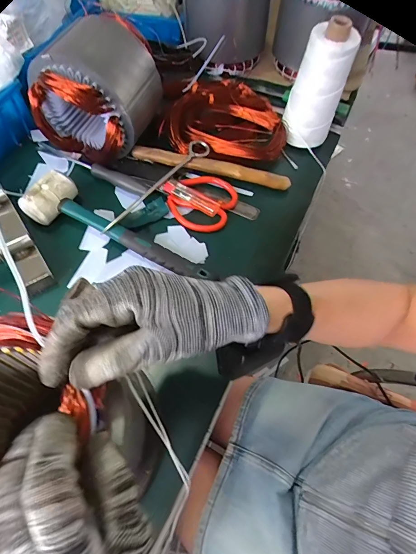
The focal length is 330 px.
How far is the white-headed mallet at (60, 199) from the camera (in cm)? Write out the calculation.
Opposite edges: (50, 171), (212, 279)
Physical span ≈ 26.0 cm
Span in the image = √((212 - 50)² + (279 - 171)²) = 195 px
Distance = focal length × physical span / span in the image = 330 × 26.0 / 195 = 44.0 cm
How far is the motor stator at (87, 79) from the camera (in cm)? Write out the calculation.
Opposite edges: (103, 12), (103, 164)
Physical span ≈ 21.9 cm
Span in the image = 164 - 12 = 152 px
Distance = focal length × physical span / span in the image = 330 × 21.9 / 152 = 47.5 cm
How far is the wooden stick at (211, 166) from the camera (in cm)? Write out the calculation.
Opposite edges: (133, 149), (290, 184)
Physical span ≈ 25.0 cm
Span in the image = √((290 - 133)² + (184 - 149)²) = 161 px
Distance = focal length × physical span / span in the image = 330 × 25.0 / 161 = 51.2 cm
